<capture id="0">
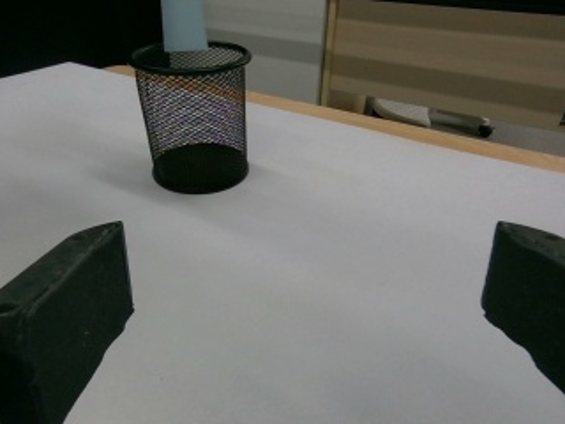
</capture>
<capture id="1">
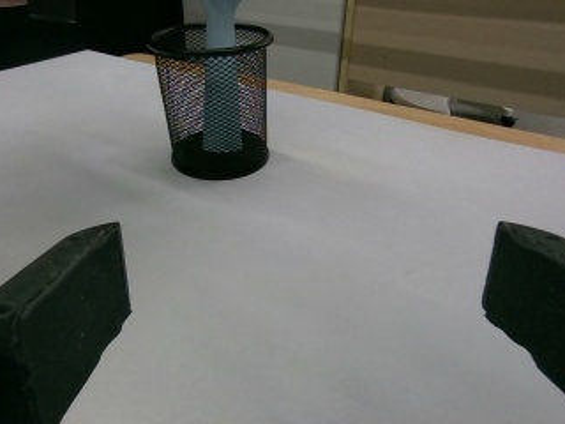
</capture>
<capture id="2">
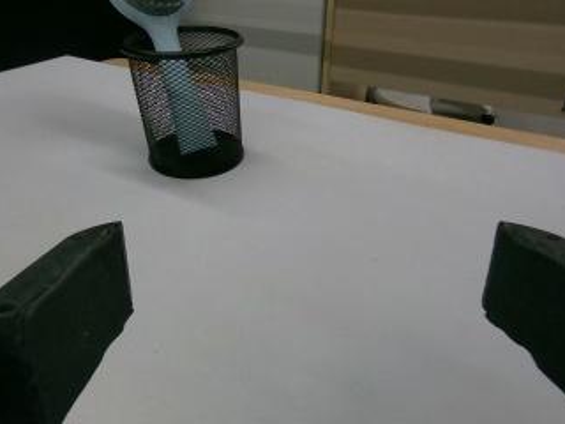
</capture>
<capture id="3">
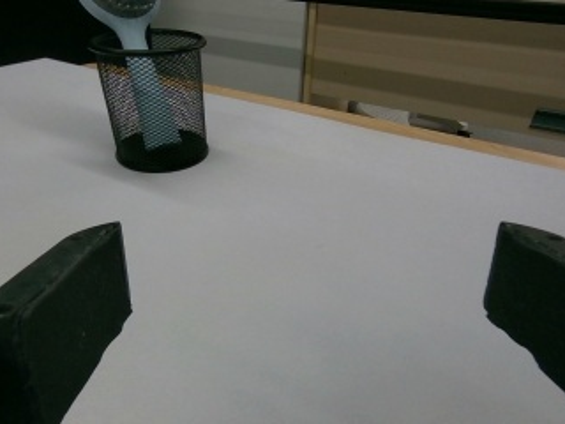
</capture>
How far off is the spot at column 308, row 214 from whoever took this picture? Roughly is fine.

It's about 278 mm away.

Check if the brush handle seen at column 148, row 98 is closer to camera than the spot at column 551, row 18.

yes

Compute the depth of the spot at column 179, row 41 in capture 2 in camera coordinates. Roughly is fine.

About 315 mm from the camera.

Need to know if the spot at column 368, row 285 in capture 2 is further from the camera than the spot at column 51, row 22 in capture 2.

no

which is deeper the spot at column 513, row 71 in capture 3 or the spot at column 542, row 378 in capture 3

The spot at column 513, row 71 in capture 3, by depth.

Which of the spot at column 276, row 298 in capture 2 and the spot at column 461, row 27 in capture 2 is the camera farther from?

That would be the spot at column 461, row 27 in capture 2.

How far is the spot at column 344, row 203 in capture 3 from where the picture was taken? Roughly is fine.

That's 293 mm.

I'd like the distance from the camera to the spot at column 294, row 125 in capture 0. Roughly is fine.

It's 426 mm away.

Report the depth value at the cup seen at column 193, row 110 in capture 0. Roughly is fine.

It's about 266 mm away.

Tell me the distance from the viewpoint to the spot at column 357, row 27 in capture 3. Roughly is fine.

Roughly 1357 mm.

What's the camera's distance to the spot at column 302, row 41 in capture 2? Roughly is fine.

The camera is 1459 mm from the spot at column 302, row 41 in capture 2.

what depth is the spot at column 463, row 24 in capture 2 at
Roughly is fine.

Looks like 1214 mm.

